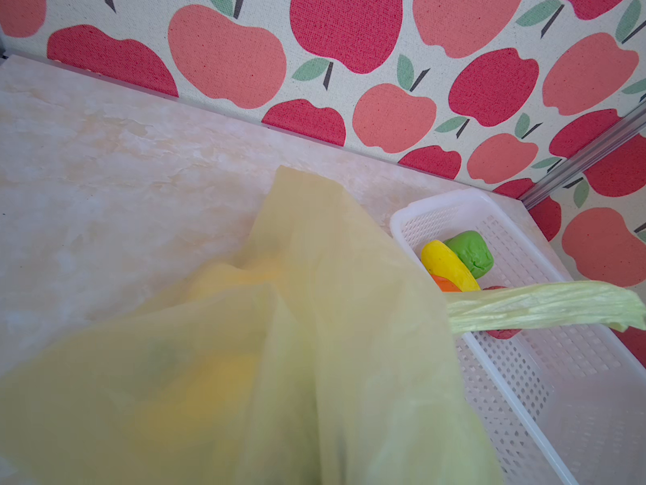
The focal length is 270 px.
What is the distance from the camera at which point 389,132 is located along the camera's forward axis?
0.601 metres

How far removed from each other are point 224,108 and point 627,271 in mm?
930

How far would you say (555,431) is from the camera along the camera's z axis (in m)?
0.393

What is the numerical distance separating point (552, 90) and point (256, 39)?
608 millimetres

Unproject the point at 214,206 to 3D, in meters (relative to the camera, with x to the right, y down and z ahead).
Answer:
(-0.149, -0.046, 0.365)

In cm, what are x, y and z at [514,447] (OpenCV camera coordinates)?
(18.5, 18.5, 27.6)

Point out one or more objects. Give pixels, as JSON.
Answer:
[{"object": "handle strip", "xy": [536, 308]}]

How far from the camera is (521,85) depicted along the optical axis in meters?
0.567

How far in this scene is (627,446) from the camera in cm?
33.4

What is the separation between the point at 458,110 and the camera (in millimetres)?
590

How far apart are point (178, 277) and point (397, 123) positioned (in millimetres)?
515

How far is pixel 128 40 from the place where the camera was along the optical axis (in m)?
0.398

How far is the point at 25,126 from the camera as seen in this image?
0.310 metres

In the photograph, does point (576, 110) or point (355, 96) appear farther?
point (576, 110)

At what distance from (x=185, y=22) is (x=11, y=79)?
0.240 meters

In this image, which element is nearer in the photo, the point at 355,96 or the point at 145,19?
the point at 145,19

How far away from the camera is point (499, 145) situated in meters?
0.680

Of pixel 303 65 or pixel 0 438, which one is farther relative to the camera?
pixel 303 65
